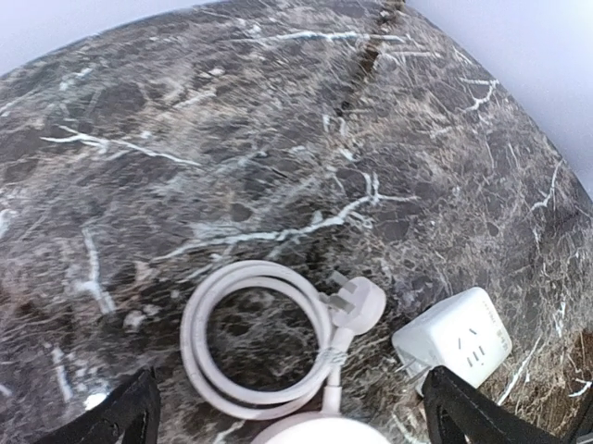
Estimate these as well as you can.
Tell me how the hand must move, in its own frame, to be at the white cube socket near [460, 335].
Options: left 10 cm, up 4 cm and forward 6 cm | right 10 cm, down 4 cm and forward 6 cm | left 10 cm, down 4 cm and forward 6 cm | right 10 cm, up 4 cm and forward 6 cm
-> right 10 cm, down 4 cm and forward 6 cm
